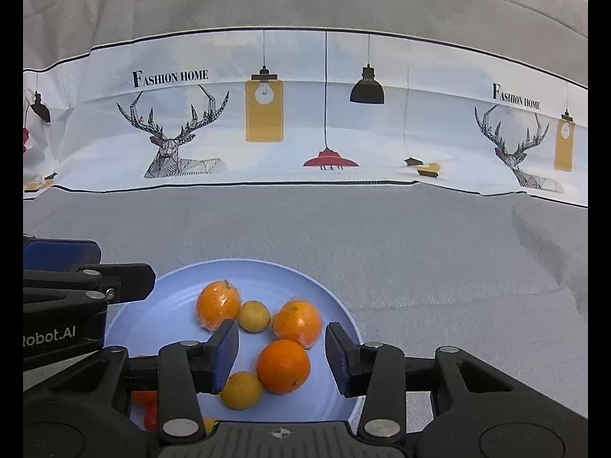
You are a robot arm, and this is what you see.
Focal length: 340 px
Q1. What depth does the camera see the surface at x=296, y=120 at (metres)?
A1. 0.542 meters.

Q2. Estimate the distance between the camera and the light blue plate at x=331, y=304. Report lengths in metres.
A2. 0.271 meters.

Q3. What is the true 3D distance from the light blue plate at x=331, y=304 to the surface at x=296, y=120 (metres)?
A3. 0.362 meters.

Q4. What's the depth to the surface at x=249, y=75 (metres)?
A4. 0.505 meters.

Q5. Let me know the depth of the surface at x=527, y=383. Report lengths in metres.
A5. 0.230 meters.

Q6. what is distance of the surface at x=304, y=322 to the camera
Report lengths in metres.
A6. 0.241 meters.

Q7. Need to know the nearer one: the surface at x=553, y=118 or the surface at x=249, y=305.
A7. The surface at x=249, y=305.

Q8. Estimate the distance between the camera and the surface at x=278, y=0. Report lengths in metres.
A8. 0.452 meters.

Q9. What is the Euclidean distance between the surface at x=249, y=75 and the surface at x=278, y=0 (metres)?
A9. 0.137 meters.

